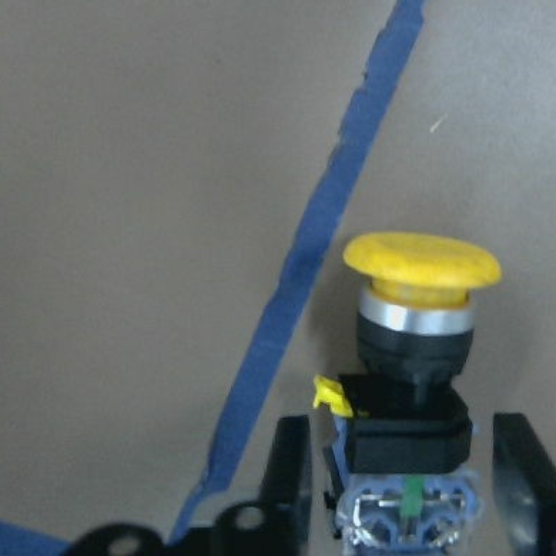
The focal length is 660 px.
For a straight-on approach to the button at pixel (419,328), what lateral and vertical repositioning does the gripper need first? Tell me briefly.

The move is 0.4 cm right and 3.1 cm up.

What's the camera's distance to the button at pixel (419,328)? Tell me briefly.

Somewhere near 15.6 cm.

